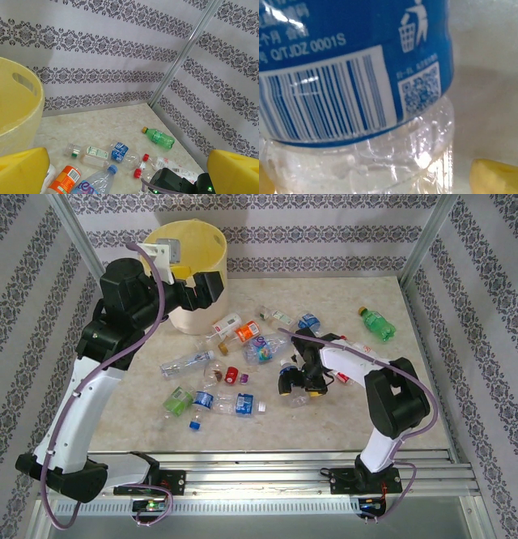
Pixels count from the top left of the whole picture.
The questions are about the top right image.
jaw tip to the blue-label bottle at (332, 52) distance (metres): 0.063
